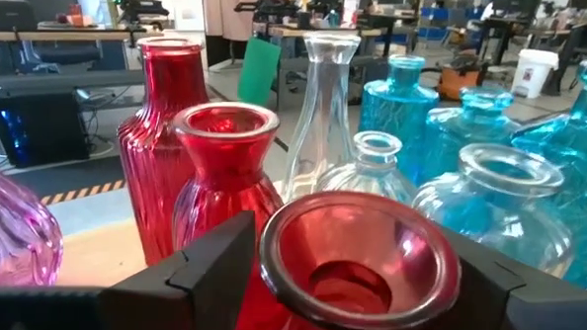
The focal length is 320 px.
camera-to-point at x=52, y=182 distance: 209 cm
the point at x=100, y=192 z-depth: 201 cm
the point at x=88, y=101 rearward offset from the point at x=178, y=91: 258 cm
the point at x=114, y=145 depth: 259 cm
depth to the point at x=34, y=130: 222 cm
depth of the point at x=418, y=94: 26 cm
